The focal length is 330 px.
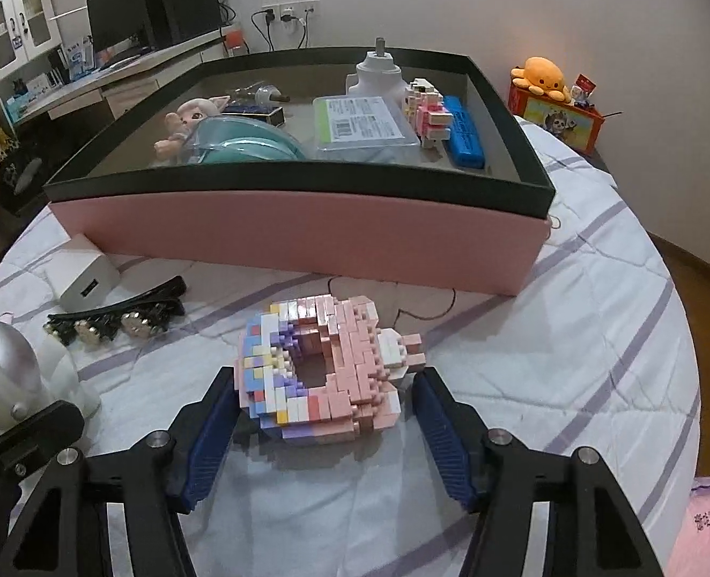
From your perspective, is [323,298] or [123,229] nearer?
[323,298]

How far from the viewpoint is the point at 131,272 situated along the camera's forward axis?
15.8cm

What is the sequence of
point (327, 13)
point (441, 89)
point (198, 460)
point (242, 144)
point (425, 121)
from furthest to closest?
1. point (327, 13)
2. point (441, 89)
3. point (425, 121)
4. point (242, 144)
5. point (198, 460)

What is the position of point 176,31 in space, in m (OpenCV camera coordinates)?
(-0.606, -0.929, 0.781)

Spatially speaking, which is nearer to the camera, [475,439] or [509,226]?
[475,439]

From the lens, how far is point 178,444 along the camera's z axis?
0.230 ft

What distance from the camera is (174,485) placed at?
0.058 meters

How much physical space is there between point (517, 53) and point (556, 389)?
1260mm

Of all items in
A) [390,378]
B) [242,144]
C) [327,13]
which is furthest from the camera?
[327,13]

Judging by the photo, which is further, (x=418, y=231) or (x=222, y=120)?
(x=222, y=120)

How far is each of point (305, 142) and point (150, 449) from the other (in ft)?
0.730

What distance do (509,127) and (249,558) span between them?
0.221m

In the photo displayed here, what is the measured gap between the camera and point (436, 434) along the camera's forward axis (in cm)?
9.3

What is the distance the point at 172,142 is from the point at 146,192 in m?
0.078

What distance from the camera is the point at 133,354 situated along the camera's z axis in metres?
0.126

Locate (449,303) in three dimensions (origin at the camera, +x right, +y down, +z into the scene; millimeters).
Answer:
(42, 6, 143)

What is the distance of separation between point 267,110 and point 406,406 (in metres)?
0.248

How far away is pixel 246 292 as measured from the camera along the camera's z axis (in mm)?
149

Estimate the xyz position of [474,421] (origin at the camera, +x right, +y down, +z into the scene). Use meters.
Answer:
(0.035, 0.038, 0.086)

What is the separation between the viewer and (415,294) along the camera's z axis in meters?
0.146

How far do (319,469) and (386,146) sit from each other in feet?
0.509

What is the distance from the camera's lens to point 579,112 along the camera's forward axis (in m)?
0.769

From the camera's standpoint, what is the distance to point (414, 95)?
7.98 inches
